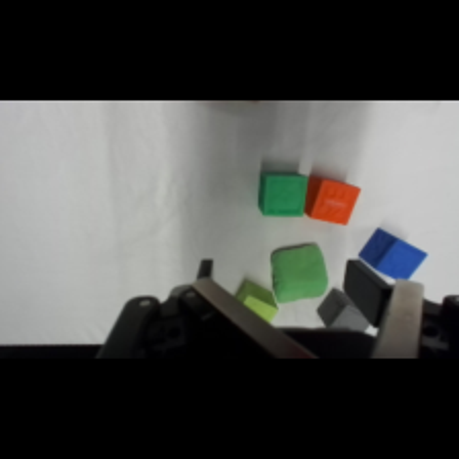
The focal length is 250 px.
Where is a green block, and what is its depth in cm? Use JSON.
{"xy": [300, 273], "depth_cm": 37.9}
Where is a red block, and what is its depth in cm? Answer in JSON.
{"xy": [332, 201], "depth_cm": 33.2}
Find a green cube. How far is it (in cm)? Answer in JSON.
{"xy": [257, 298], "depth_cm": 38.2}
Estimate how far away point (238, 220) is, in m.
0.389
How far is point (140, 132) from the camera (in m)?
0.344
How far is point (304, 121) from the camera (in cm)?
34.8
